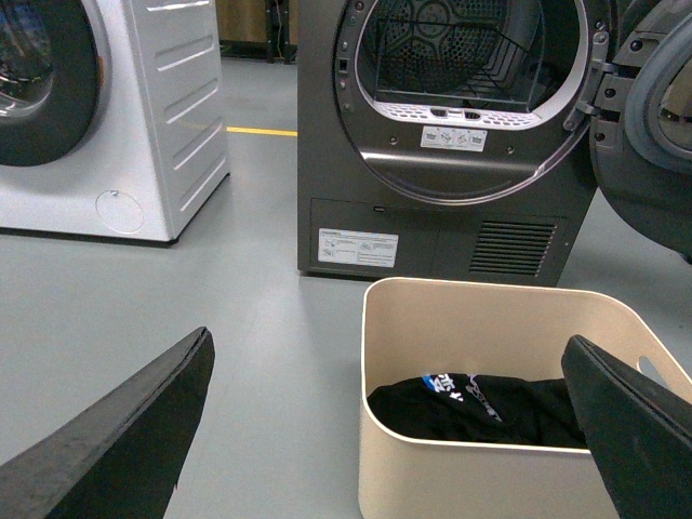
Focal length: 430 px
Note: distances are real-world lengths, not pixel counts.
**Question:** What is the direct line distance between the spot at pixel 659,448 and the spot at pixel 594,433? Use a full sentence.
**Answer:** The estimated distance from the spot at pixel 594,433 to the spot at pixel 659,448 is 1.7 centimeters.

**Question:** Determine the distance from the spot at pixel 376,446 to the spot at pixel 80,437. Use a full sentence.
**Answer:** Measured point to point, the spot at pixel 376,446 and the spot at pixel 80,437 are 39.4 centimeters apart.

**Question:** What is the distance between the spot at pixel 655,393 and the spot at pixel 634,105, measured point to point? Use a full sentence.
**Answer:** The distance separating the spot at pixel 655,393 and the spot at pixel 634,105 is roughly 81.2 centimeters.

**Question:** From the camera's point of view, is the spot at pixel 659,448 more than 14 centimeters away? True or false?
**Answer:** false

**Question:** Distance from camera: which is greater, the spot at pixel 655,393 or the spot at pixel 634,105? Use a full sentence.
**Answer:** Of the two, the spot at pixel 655,393 and the spot at pixel 634,105, the farther is the spot at pixel 634,105.

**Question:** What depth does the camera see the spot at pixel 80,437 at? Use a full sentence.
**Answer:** Relative to the camera, the spot at pixel 80,437 sits at a depth of 6.4 centimeters.

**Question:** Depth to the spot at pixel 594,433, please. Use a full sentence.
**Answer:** In this image, the depth of the spot at pixel 594,433 is roughly 8.9 centimeters.

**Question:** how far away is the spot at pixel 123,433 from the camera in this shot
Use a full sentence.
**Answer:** Seen from the camera, the spot at pixel 123,433 lies at a depth of 6.5 centimeters.

